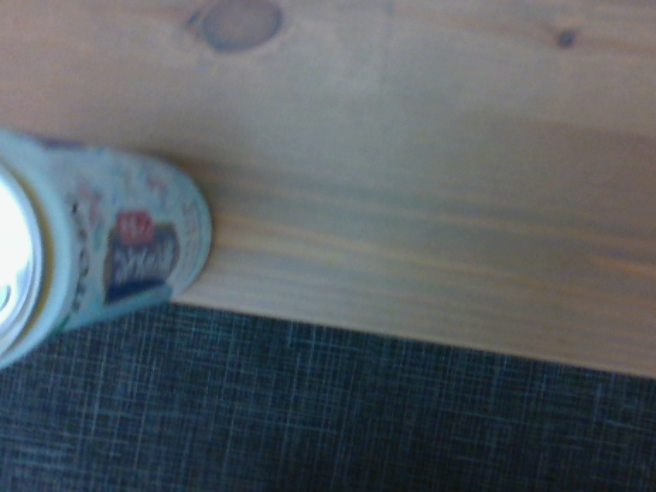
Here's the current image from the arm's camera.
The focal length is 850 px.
Please report how much more distance separates the camera from point (263, 413) than from point (578, 327). [cm] Reply in plain English.
Answer: The gap is 75.4 cm.
Order the can at (4, 265) and point (306, 307) by distance to the camera: which is closest? Reply in plain English.
Answer: The nearer one is the can at (4, 265).
Give the 3D distance separating point (306, 307) and the can at (4, 265). [cm] Reply in plain English.
Answer: ~15.0 cm
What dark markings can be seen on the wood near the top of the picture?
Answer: The wood has dark knots in it.
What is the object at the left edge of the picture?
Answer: It is a light-coloured can with a printed label.
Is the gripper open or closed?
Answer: Can't tell; no gripper is visible.
How far is point (506, 321) from me, looking through this camera? [cm] Reply in plain English.
Answer: Maybe 30.7 cm.
